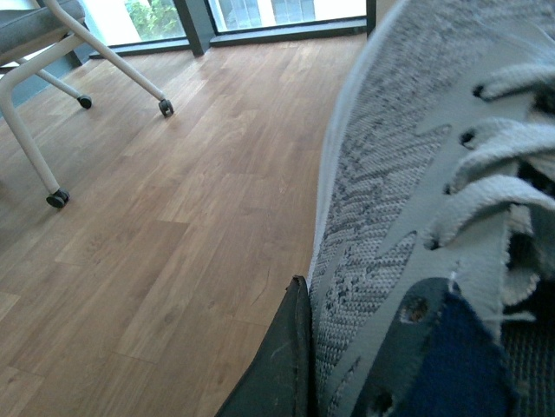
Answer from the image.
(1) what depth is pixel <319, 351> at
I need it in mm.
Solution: 74 mm
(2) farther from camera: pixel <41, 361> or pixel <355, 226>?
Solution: Pixel <41, 361>
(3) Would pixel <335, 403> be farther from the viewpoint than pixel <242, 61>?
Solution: No
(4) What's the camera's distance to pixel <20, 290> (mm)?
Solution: 835 mm
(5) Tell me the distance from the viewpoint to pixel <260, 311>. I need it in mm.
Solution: 644 mm
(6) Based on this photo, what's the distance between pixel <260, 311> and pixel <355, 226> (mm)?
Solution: 586 mm
